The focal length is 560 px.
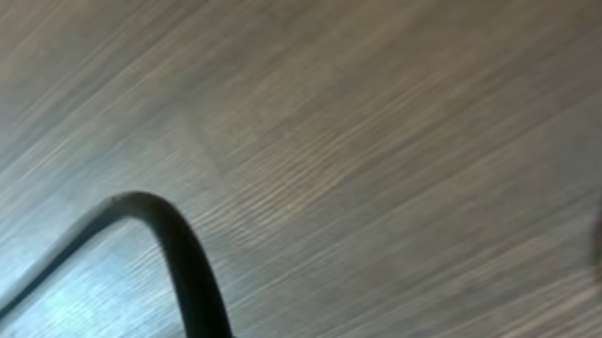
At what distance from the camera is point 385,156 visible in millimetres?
335

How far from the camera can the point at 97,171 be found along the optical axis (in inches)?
14.88

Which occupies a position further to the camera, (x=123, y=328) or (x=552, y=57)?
(x=123, y=328)

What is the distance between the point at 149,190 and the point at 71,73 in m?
0.103

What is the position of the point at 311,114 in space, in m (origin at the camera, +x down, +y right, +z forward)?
(-0.033, 0.005, 0.343)

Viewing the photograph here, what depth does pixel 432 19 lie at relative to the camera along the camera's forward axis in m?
0.326

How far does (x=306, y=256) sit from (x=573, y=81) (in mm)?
174

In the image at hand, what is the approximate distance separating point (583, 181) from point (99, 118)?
0.975 feet

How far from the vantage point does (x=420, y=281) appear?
0.334 m

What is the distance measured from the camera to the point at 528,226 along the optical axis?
12.61 inches

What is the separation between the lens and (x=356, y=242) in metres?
0.341

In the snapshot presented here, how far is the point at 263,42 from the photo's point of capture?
1.142 ft

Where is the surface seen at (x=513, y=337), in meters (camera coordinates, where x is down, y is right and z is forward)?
(0.092, 0.114, 0.324)

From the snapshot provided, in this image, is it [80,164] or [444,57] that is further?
[80,164]

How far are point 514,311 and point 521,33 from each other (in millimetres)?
151

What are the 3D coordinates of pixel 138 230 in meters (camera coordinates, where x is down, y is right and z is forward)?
(0.042, -0.111, 0.372)

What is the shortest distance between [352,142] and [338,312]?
103 millimetres

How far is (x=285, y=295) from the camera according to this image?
35.2 cm

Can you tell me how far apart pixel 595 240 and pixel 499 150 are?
66mm

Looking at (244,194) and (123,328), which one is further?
(123,328)

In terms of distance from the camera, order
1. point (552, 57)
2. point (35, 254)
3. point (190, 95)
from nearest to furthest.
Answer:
point (552, 57) < point (190, 95) < point (35, 254)

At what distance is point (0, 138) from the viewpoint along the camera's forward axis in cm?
39.6

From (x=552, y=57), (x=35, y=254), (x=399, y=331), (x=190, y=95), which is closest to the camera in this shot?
(x=552, y=57)
